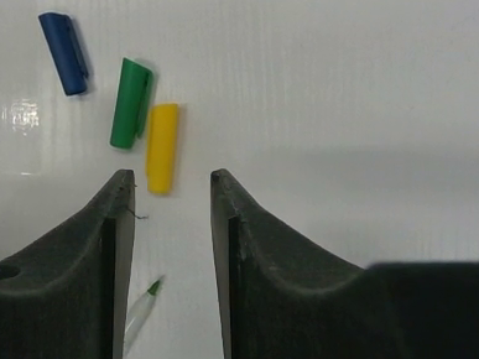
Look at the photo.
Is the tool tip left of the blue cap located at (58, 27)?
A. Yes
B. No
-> B
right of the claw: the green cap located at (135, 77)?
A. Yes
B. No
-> B
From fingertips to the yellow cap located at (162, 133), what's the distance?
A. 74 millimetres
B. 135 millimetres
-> A
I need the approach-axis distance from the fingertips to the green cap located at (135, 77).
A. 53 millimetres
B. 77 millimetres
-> B
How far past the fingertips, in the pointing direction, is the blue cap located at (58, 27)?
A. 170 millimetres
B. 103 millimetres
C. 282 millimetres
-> B
